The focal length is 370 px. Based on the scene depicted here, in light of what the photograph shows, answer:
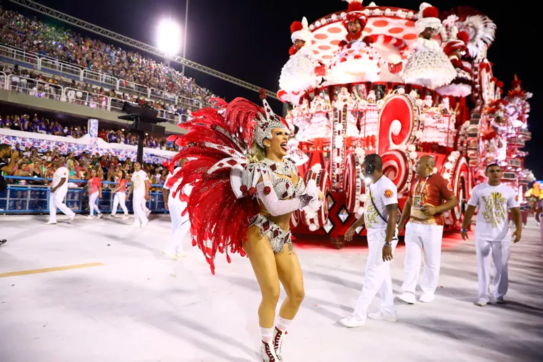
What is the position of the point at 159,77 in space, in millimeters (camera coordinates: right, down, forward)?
(-8524, -7829, 28375)

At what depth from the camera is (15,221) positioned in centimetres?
1048

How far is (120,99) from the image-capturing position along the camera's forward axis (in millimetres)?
21469

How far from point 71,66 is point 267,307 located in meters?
23.3

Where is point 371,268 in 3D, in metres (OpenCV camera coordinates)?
(1.03, 0.90, 3.84)

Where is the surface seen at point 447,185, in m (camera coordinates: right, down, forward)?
(2.28, 0.05, 4.84)

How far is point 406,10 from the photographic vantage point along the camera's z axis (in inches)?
358

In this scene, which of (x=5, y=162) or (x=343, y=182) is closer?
(x=5, y=162)

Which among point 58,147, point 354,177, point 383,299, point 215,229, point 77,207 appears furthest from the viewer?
point 58,147

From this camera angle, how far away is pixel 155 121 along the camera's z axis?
608 inches

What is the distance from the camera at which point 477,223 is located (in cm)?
501

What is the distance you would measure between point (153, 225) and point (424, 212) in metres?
8.80

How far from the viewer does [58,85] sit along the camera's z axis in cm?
1931

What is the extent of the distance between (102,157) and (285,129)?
1572cm

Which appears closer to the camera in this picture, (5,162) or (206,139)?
(206,139)

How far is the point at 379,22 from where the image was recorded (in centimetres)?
923

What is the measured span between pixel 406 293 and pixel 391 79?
648 cm

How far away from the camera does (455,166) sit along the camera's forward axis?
387 inches

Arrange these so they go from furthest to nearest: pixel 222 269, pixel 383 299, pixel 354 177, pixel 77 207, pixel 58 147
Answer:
pixel 58 147, pixel 77 207, pixel 354 177, pixel 222 269, pixel 383 299

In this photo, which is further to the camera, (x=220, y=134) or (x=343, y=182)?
(x=343, y=182)

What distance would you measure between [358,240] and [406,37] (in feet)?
18.2

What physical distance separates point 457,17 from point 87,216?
13.7m

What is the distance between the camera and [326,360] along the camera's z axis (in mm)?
2922
